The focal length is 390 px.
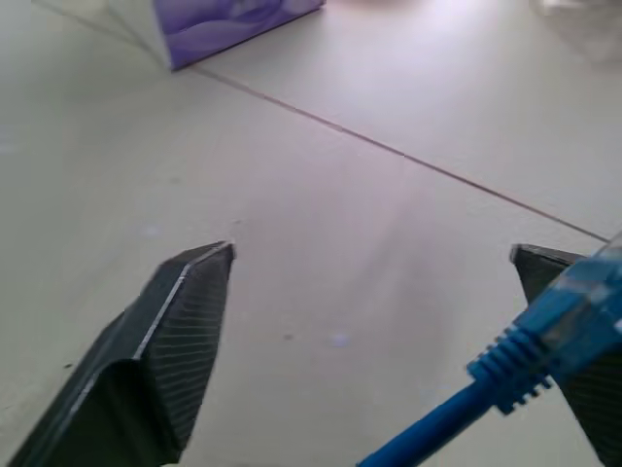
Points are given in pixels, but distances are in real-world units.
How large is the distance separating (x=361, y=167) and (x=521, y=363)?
152 millimetres

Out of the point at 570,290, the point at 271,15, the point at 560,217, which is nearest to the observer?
the point at 570,290

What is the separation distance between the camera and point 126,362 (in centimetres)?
5.7

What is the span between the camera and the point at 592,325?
64mm

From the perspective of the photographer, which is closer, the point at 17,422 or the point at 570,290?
the point at 570,290

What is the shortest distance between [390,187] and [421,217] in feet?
0.08

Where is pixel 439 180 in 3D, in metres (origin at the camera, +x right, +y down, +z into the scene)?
(0.073, -0.029, 0.208)

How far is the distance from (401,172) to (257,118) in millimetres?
90

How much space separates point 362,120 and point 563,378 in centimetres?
18.8

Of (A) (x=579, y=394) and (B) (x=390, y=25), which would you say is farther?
(B) (x=390, y=25)

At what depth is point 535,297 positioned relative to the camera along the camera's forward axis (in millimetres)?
93

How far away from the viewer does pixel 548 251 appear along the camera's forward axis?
0.298 feet

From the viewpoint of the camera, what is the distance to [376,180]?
20.4 centimetres

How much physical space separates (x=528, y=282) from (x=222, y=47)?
244mm

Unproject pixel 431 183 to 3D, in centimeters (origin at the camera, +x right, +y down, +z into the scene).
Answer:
(6.8, -2.7, 20.6)

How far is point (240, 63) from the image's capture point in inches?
10.03

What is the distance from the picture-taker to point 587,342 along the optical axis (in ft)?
0.21

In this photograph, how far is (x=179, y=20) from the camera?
23.0 cm

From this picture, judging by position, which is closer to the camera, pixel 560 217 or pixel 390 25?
pixel 560 217

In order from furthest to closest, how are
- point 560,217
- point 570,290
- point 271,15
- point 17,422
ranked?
point 271,15, point 560,217, point 17,422, point 570,290

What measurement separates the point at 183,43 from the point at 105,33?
6.7 cm

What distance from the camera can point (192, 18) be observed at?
0.23 meters

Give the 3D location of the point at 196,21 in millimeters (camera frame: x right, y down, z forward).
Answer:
(-68, -132, 237)
